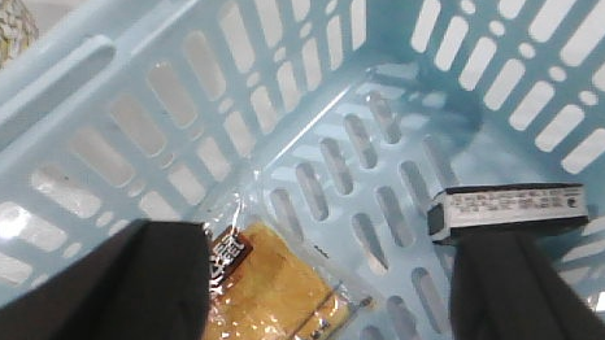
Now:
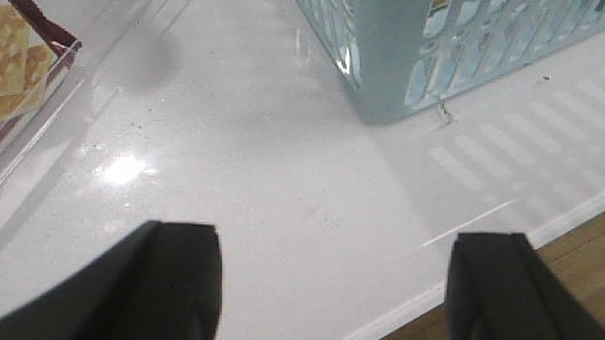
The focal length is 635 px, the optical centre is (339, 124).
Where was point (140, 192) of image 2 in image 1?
out of view
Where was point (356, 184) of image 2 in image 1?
out of view
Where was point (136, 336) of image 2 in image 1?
on the gripper
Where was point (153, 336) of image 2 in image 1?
on the gripper
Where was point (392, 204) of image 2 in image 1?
out of view
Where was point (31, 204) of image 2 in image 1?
out of view
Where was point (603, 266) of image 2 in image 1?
hidden
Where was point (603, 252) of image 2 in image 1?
hidden
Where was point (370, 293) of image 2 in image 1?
out of view
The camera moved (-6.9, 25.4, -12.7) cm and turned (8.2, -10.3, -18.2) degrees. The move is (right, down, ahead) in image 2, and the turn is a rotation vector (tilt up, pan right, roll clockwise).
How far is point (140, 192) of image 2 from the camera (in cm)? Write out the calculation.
Match in image 1: out of view, so can't triangulate
Estimated depth ≈ 39.7 cm
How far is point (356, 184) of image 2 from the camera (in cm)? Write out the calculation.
Match in image 1: out of view, so can't triangulate
Estimated depth ≈ 39.9 cm
